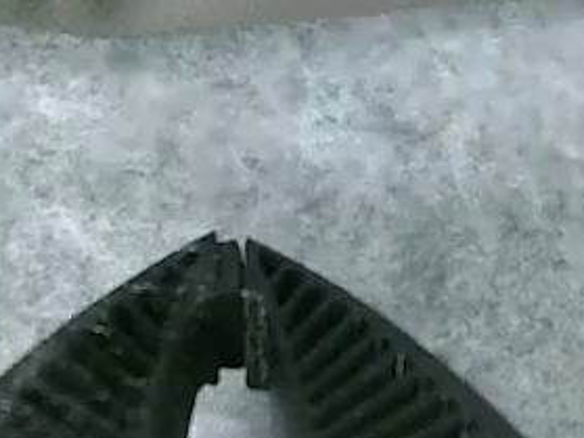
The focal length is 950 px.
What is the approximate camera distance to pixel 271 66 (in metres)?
0.138

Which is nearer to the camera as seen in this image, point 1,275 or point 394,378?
point 394,378

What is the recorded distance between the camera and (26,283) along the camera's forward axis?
5.39 inches

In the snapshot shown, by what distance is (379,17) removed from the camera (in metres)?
0.139

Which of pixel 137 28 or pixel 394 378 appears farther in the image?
pixel 137 28

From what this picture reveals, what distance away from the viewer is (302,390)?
0.105 m

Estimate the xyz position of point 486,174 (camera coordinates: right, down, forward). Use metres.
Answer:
(0.029, -0.007, 0.140)

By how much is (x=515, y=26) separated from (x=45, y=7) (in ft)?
0.228

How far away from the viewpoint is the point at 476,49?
140mm

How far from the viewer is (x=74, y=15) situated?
13.6 cm

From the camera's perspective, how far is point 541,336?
0.141 meters

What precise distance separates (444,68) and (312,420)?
6.2 cm

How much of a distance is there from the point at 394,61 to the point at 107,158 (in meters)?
0.044

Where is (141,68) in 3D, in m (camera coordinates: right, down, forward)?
(-0.022, -0.022, 0.137)

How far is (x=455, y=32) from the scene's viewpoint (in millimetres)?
140

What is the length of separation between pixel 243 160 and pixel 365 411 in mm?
49

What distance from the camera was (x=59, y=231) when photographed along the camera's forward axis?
13.7 cm

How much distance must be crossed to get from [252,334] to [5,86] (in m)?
0.052

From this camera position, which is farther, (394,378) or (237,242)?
(237,242)

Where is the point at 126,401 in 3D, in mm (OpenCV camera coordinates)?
(-17, 19, 101)

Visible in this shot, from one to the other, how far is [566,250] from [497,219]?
0.037ft
